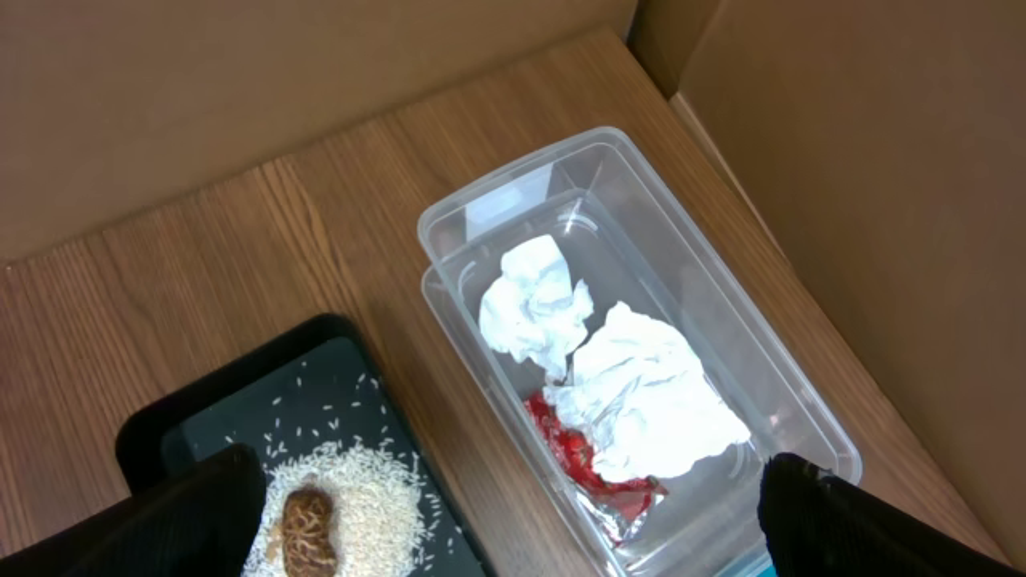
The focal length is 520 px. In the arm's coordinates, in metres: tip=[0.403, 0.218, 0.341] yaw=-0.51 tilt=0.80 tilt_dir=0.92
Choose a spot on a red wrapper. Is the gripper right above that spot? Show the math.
Red wrapper: pixel (585, 465)
Going straight down, the gripper lands at: (455, 470)
Gap right in the image ≈ 0.100 m
Gap up in the image ≈ 0.004 m
Image right, in the arm's axes = (cos(yaw), sin(yaw)) = (cos(-0.51), sin(-0.51)) = (0.873, -0.488)
Image up, in the arm's axes = (-sin(yaw), cos(yaw)) = (0.488, 0.873)
Move = gap right * image right + gap up * image up = 0.100 * (0.873, -0.488) + 0.004 * (0.488, 0.873) = (0.089, -0.045) m
Goal = tip + move = (0.403, 0.218) + (0.089, -0.045) = (0.492, 0.173) m
Distance to move = sqrt(0.089^2 + (-0.045)^2) = 0.100 m
Lined up (within 0.02 m)? 0.100 >= 0.02, so no
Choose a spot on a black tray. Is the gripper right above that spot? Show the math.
Black tray: pixel (210, 425)
Going straight down, the gripper lands at: (455, 470)
Gap right in the image ≈ -0.193 m
Gap up in the image ≈ 0.032 m
Image right, in the arm's axes = (cos(yaw), sin(yaw)) = (cos(-0.51), sin(-0.51)) = (0.873, -0.488)
Image up, in the arm's axes = (-sin(yaw), cos(yaw)) = (0.488, 0.873)
Move = gap right * image right + gap up * image up = -0.193 * (0.873, -0.488) + 0.032 * (0.488, 0.873) = (-0.153, 0.122) m
Goal = tip + move = (0.403, 0.218) + (-0.153, 0.122) = (0.250, 0.340) m
Distance to move = sqrt((-0.153)^2 + 0.122^2) = 0.196 m
Lined up (within 0.02 m)? 0.196 >= 0.02, so no
